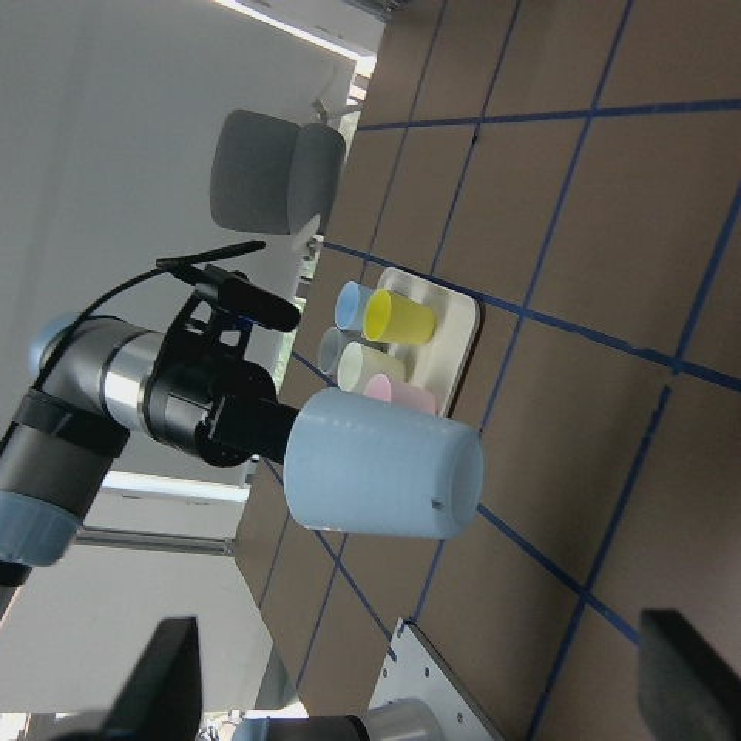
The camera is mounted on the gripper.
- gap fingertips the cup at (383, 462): 197 mm
